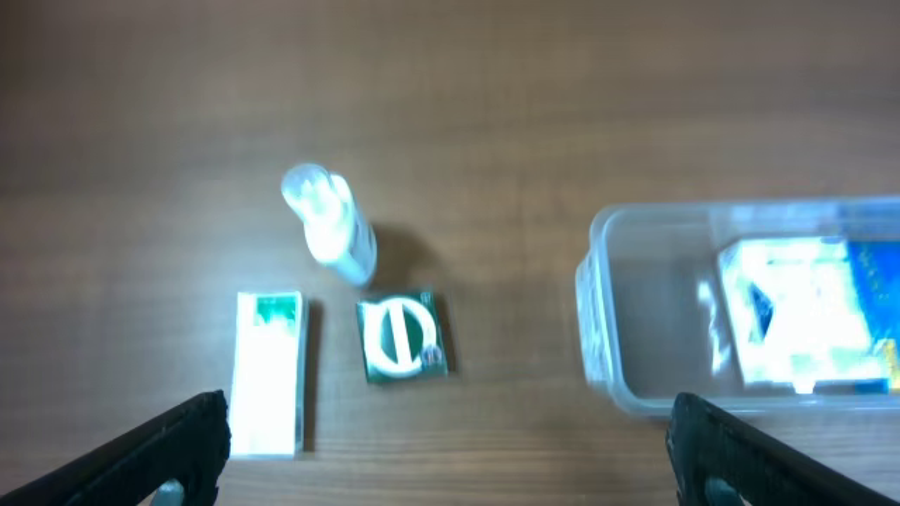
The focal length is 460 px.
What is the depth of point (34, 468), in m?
0.355
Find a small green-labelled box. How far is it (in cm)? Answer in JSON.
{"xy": [404, 353], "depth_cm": 34.6}
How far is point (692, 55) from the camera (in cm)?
44.8
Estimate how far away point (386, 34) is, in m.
0.467
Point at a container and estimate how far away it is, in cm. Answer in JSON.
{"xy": [657, 343], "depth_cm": 36.8}
